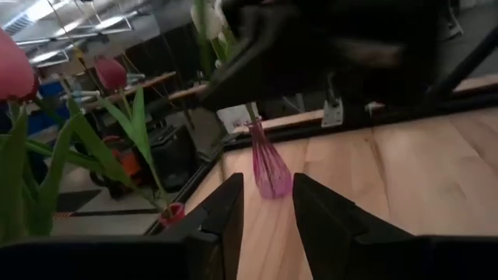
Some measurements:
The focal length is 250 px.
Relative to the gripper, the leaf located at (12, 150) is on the left.
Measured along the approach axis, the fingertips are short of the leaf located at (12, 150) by 42mm.
